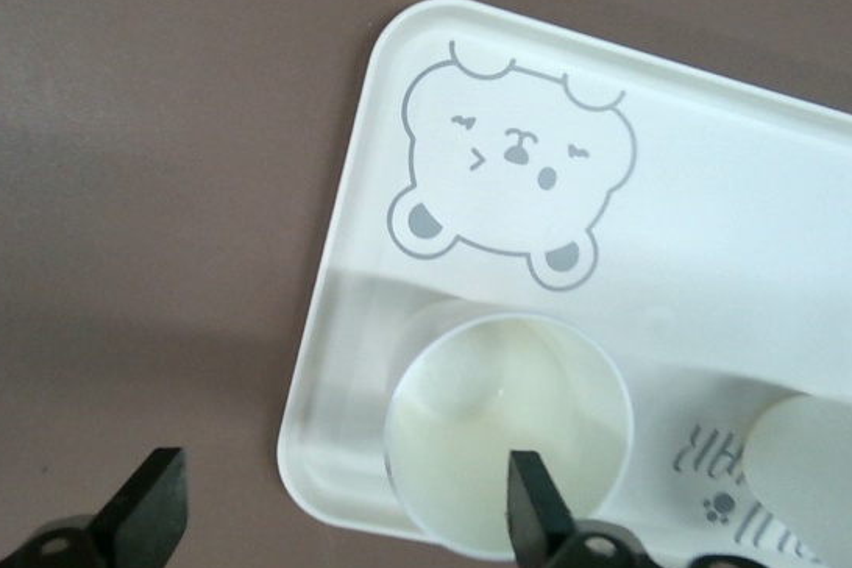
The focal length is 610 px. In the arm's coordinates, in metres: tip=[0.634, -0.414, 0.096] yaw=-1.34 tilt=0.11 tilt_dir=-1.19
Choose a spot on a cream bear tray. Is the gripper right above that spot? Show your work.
Cream bear tray: at (682, 213)
Spot straight below the gripper: (337, 392)
Offset right in the image ≈ 0.154 m
Offset up in the image ≈ 0.073 m
Image right, in the arm's axes = (cos(yaw), sin(yaw)) = (cos(-1.34), sin(-1.34)) = (0.229, -0.973)
Image up, in the arm's axes = (-sin(yaw), cos(yaw)) = (0.973, 0.229)
Move = offset right × image right + offset up × image up = 0.154 × (0.229, -0.973) + 0.073 × (0.973, 0.229) = (0.106, -0.133) m
Goal = tip + move = (0.634, -0.414) + (0.106, -0.133) = (0.740, -0.547) m
Distance to move = √(0.106² + (-0.133)²) = 0.170 m
Lined up (within 0.02 m)? 0.170 ≥ 0.02, so no
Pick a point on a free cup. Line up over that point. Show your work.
Free cup: at (492, 381)
Spot straight below the gripper: (337, 392)
Offset right in the image ≈ 0.066 m
Offset up in the image ≈ 0.003 m
Image right, in the arm's axes = (cos(yaw), sin(yaw)) = (cos(-1.34), sin(-1.34)) = (0.229, -0.973)
Image up, in the arm's axes = (-sin(yaw), cos(yaw)) = (0.973, 0.229)
Move = offset right × image right + offset up × image up = 0.066 × (0.229, -0.973) + 0.003 × (0.973, 0.229) = (0.018, -0.064) m
Goal = tip + move = (0.634, -0.414) + (0.018, -0.064) = (0.652, -0.478) m
Distance to move = √(0.018² + (-0.064)²) = 0.066 m
Lined up to begin with (within 0.02 m)? 0.066 ≥ 0.02, so no
